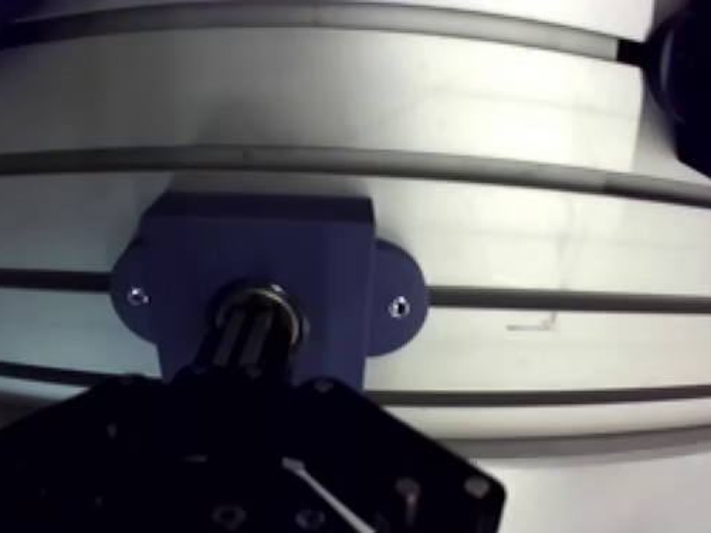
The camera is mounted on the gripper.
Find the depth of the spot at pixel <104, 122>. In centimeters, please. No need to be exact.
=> roughly 17 centimeters
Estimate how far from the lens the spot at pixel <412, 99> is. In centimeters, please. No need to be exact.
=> roughly 17 centimeters
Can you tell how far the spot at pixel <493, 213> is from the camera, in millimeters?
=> roughly 190 millimeters
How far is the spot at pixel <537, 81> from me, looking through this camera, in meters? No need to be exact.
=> roughly 0.17 meters
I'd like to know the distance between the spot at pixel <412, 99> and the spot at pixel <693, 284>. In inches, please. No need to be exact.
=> roughly 6 inches
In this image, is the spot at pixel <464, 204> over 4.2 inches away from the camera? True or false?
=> true
